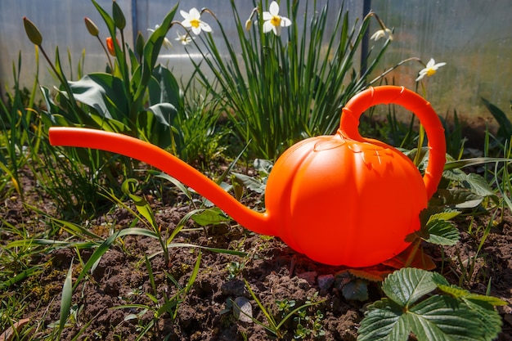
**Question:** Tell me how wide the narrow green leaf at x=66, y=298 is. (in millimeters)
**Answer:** 11 millimeters

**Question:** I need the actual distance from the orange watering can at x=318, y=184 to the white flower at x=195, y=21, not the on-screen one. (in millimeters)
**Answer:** 437 millimeters

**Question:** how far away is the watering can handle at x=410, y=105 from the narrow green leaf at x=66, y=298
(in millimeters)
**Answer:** 407 millimeters

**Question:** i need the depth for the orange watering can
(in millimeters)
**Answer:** 719 millimeters

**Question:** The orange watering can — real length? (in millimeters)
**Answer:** 392 millimeters

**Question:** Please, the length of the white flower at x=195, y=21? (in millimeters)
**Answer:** 55 millimeters

